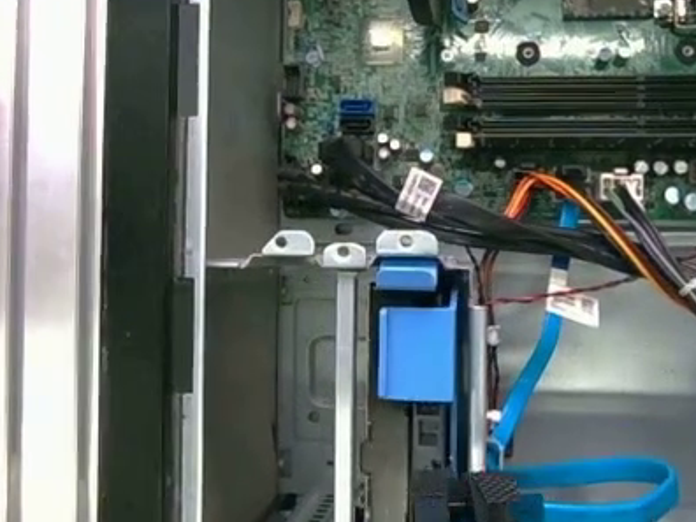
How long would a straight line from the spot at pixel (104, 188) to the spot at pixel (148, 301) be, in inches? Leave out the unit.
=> 1.3
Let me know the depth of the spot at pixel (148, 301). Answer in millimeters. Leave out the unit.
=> 193
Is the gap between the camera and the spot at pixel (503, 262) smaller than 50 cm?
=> Yes.
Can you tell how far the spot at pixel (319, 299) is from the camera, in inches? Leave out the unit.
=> 14.1
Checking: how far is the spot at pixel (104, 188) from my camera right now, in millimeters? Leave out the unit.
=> 195
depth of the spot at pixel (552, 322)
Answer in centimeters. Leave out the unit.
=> 27.5
